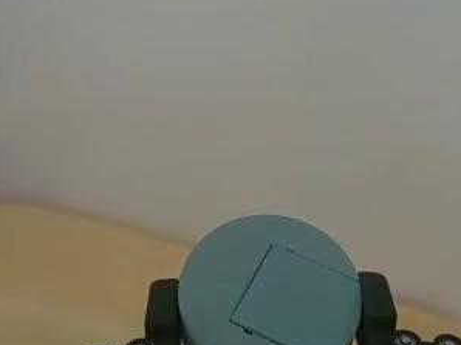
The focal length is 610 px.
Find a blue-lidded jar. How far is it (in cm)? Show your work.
Pixel: (265, 311)
Edges: (181, 317), (359, 317)
Apparent size = 359 - 181 = 178 px
Physical size ≈ 4.6 cm
Depth = focal length × physical size / apparent size = 610 × 4.6 / 178 = 15.8 cm
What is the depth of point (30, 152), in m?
0.374
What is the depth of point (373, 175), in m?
0.331
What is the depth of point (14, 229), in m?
0.368
